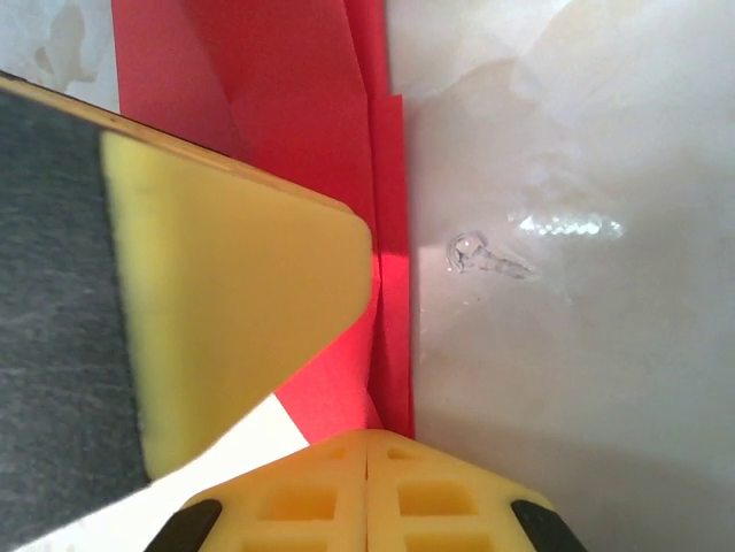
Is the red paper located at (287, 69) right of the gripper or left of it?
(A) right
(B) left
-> (B)
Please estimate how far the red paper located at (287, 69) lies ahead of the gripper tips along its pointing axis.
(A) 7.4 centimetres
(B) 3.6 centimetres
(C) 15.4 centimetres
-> (B)
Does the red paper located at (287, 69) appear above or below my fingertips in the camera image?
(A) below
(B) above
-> (B)
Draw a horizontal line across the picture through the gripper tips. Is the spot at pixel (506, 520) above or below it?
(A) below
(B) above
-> (A)
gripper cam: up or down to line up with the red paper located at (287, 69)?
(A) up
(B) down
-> (A)
